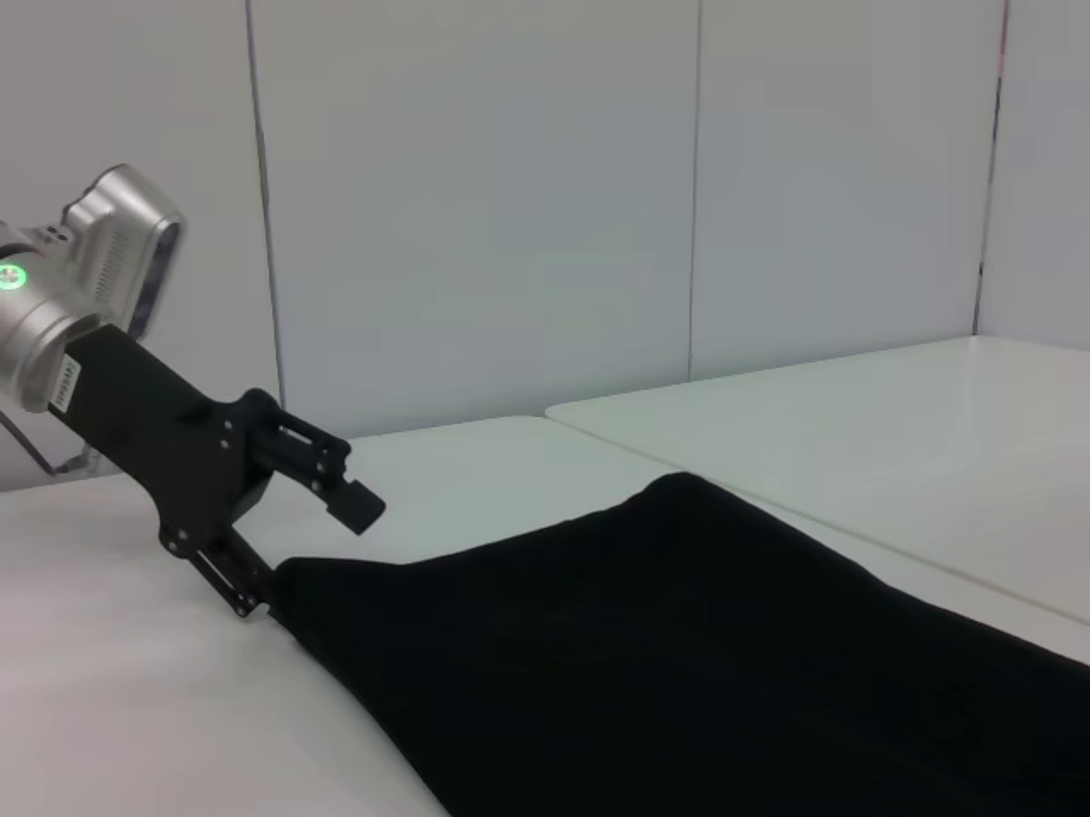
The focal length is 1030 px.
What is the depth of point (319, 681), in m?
0.43
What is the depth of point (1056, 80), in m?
1.06
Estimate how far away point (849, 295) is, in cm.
107.8
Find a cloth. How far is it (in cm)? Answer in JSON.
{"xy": [665, 654], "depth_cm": 43.4}
